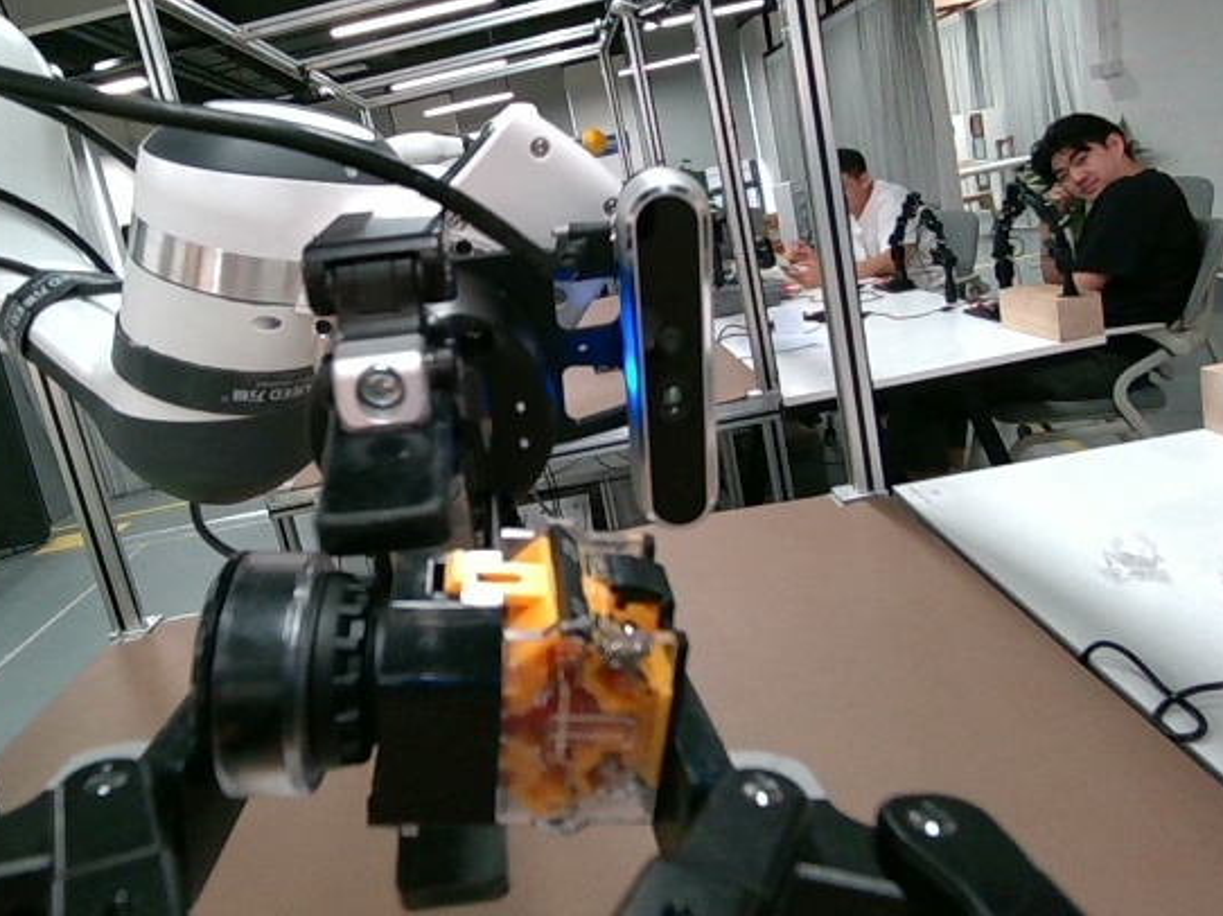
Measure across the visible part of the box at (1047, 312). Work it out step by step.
True size ≈ 23.9 cm
Edges: (1000, 312), (1102, 312)
Size in pixels = 1102 - 1000 = 102 px
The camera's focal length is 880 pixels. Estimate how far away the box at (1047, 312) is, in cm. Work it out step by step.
Depth = focal length × true size / size in pixels = 880 × 23.9 / 102 = 206.2 cm
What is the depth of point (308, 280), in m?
0.188
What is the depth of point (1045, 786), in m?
0.666
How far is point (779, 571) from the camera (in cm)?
109.9
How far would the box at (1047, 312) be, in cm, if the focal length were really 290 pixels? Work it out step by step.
Depth = focal length × true size / size in pixels = 290 × 23.9 / 102 = 68.0 cm
